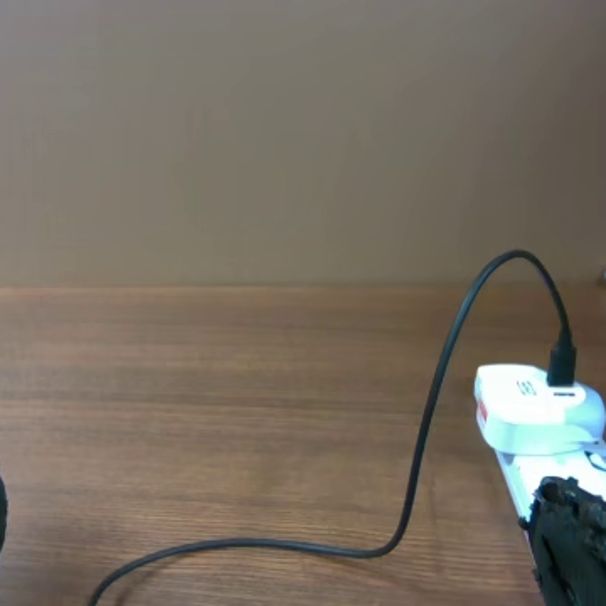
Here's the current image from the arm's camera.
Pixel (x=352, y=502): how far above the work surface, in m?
0.00
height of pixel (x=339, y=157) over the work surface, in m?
0.15
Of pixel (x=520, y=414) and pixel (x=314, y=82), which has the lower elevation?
pixel (x=520, y=414)
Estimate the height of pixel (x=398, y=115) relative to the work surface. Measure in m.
0.19
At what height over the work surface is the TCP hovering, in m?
0.19
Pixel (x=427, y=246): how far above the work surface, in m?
0.04
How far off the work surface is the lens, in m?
0.26
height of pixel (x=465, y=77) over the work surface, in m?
0.22
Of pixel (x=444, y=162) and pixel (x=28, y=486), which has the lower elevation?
pixel (x=28, y=486)
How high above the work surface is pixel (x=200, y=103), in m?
0.21
